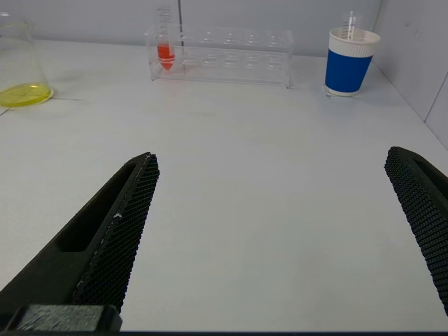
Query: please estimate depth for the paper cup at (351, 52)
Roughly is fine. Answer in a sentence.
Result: Seen from the camera, the paper cup at (351, 52) lies at a depth of 45 cm.
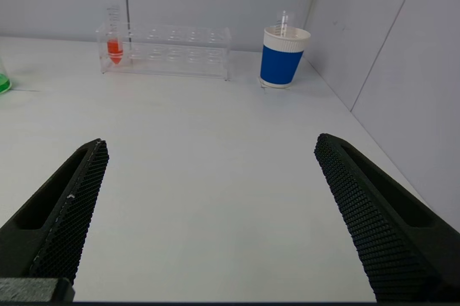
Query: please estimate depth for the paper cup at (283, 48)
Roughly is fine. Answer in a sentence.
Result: Seen from the camera, the paper cup at (283, 48) lies at a depth of 45 cm.
